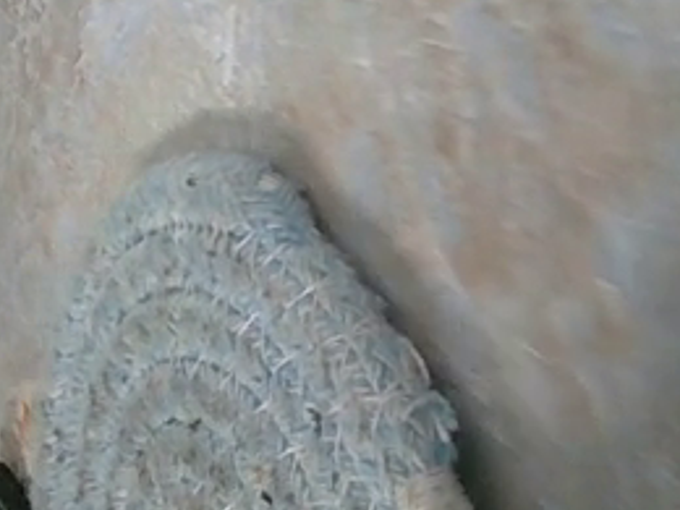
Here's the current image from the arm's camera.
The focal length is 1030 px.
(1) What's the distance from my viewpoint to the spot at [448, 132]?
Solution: 9.3 cm
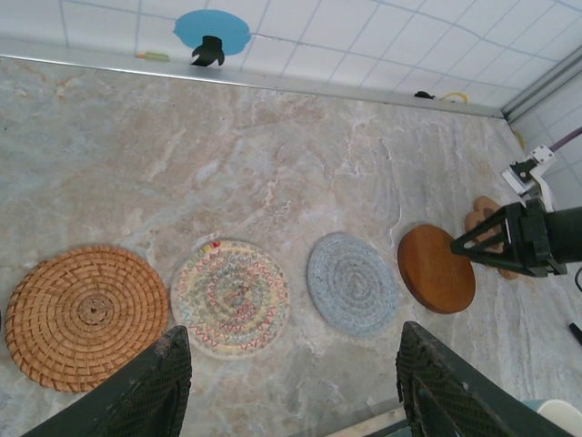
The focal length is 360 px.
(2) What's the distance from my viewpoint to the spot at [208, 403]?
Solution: 27.4 cm
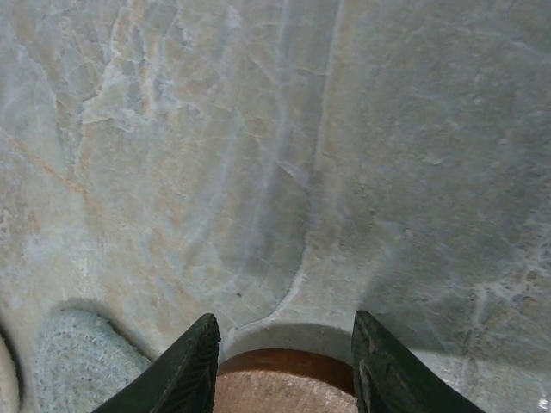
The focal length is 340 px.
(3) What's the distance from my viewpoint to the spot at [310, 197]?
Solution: 9.3 cm
